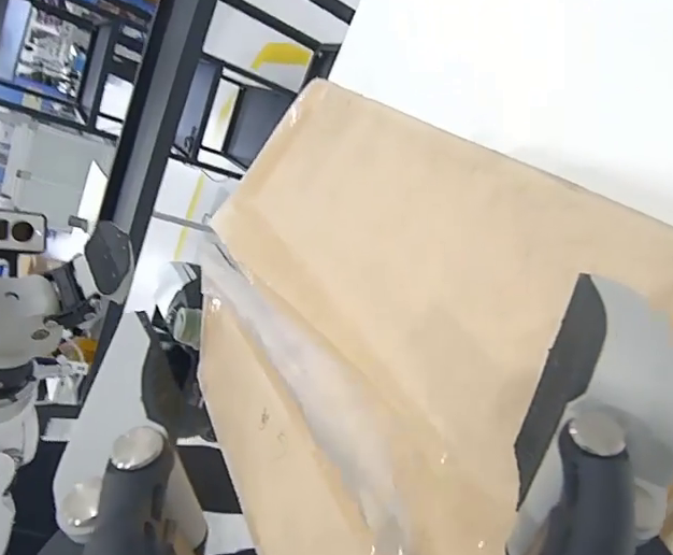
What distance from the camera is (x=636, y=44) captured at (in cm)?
32.3

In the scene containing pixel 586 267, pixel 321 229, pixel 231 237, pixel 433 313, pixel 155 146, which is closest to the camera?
pixel 586 267

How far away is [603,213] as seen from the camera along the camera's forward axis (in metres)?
0.148

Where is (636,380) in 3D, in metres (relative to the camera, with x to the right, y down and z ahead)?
(0.047, 0.017, 0.078)

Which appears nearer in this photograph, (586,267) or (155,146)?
(586,267)

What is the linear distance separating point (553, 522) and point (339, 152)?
23.3cm

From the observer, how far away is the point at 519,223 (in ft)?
0.560

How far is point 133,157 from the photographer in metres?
0.890

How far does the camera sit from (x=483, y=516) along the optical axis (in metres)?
0.147

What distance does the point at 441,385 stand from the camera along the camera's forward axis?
17.5 centimetres

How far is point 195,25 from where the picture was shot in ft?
2.416

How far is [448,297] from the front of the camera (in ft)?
0.608

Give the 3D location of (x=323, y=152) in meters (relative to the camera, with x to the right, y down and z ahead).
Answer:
(-0.009, -0.069, 0.295)

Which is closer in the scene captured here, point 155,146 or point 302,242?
point 302,242

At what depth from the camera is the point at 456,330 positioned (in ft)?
0.585

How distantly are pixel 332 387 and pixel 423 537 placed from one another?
0.071 m

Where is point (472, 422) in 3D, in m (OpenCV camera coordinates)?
(0.042, 0.046, 0.161)

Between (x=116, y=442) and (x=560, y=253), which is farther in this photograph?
(x=560, y=253)

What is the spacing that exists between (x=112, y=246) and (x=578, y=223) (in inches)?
12.44

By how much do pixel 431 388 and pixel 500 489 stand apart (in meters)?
0.042

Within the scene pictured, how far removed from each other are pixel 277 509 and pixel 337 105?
217 millimetres

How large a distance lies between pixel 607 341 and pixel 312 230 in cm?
20.3

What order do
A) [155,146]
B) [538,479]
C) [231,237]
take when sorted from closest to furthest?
[538,479], [231,237], [155,146]
